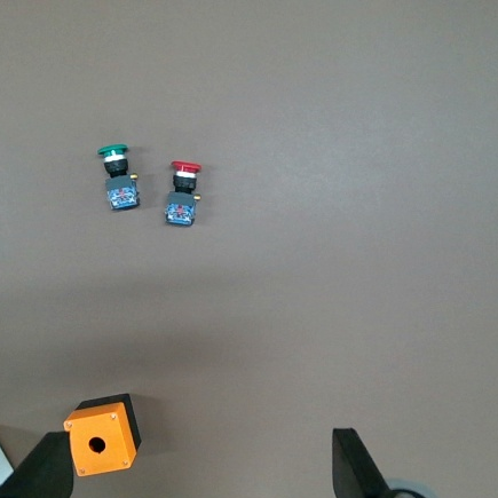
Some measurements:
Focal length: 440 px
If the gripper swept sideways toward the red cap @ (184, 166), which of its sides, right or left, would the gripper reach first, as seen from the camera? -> Right.
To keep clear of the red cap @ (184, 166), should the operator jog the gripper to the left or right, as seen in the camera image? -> Right.
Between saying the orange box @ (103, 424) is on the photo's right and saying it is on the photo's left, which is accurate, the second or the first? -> The second.
